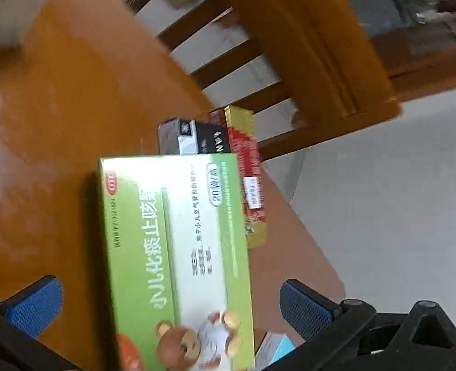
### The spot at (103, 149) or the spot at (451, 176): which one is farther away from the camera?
the spot at (451, 176)

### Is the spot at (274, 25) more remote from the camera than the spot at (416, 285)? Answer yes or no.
no

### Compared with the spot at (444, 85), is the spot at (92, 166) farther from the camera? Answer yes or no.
no

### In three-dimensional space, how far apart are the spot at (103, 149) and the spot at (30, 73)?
around 7.0 cm

